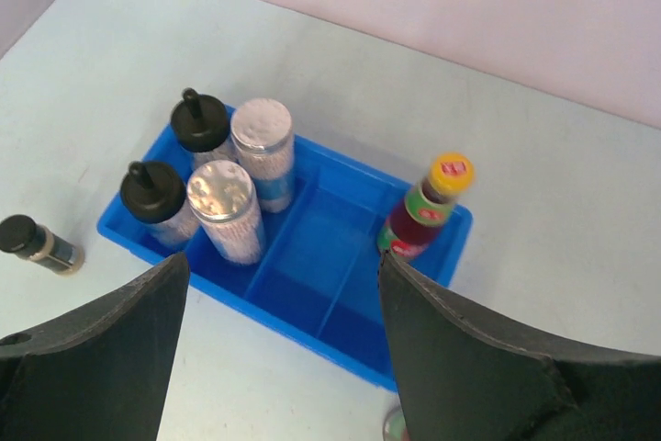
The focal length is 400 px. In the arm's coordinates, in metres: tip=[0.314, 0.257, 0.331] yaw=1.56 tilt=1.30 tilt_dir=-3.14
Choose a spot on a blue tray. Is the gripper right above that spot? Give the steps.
Blue tray: at (306, 293)
Going straight down, the gripper lands at: (298, 340)
Offset right in the image ≈ 0.008 m
Offset up in the image ≈ 0.061 m
Image right, in the arm's axes = (cos(yaw), sin(yaw)) = (cos(1.56), sin(1.56)) = (0.011, 1.000)
Image up, in the arm's axes = (-sin(yaw), cos(yaw)) = (-1.000, 0.011)
Move = offset right × image right + offset up × image up = 0.008 × (0.011, 1.000) + 0.061 × (-1.000, 0.011) = (-0.061, 0.009) m
Goal = tip + move = (0.314, 0.257) + (-0.061, 0.009) = (0.253, 0.266) m
Distance to move = √((-0.061)² + 0.009²) = 0.062 m
Lined up (within 0.02 m)? 0.062 ≥ 0.02, so no
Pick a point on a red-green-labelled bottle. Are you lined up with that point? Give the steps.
Red-green-labelled bottle: at (419, 216)
Going straight down, the gripper lands at: (298, 340)
Offset right in the image ≈ 0.109 m
Offset up in the image ≈ 0.097 m
Image right, in the arm's axes = (cos(yaw), sin(yaw)) = (cos(1.56), sin(1.56)) = (0.011, 1.000)
Image up, in the arm's axes = (-sin(yaw), cos(yaw)) = (-1.000, 0.011)
Move = offset right × image right + offset up × image up = 0.109 × (0.011, 1.000) + 0.097 × (-1.000, 0.011) = (-0.096, 0.110) m
Goal = tip + move = (0.314, 0.257) + (-0.096, 0.110) = (0.218, 0.367) m
Distance to move = √((-0.096)² + 0.110²) = 0.146 m
Lined up (within 0.02 m)? 0.146 ≥ 0.02, so no
